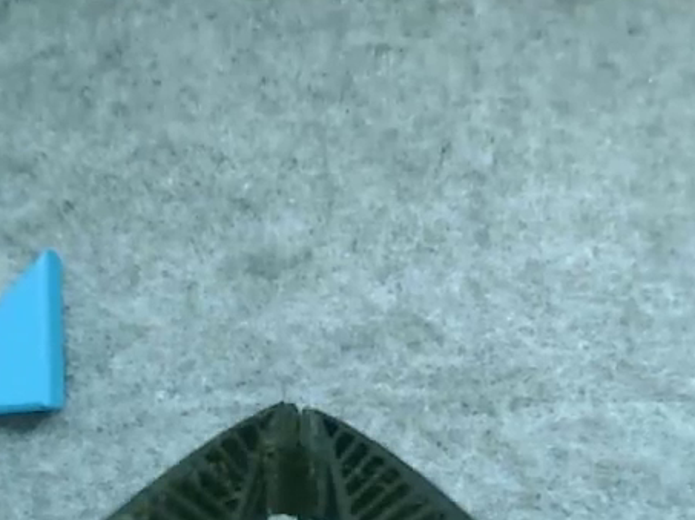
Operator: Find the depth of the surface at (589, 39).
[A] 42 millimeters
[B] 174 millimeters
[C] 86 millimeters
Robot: B
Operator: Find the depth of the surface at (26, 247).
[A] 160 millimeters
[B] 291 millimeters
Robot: A
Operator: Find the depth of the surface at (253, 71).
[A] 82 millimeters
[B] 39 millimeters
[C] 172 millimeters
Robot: C
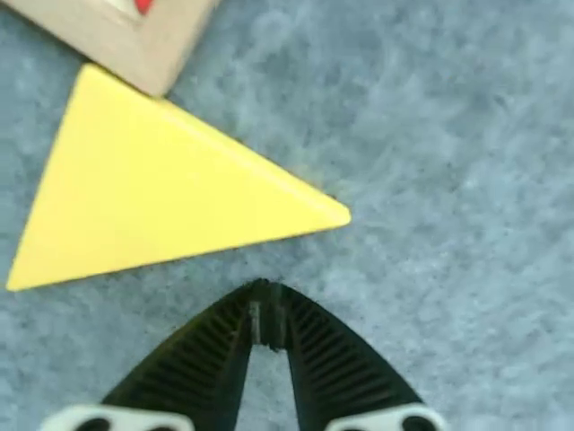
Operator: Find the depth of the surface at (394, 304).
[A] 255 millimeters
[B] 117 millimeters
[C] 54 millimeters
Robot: B
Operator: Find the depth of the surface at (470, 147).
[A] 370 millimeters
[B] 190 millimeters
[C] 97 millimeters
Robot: C
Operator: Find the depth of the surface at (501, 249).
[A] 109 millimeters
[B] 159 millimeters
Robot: A
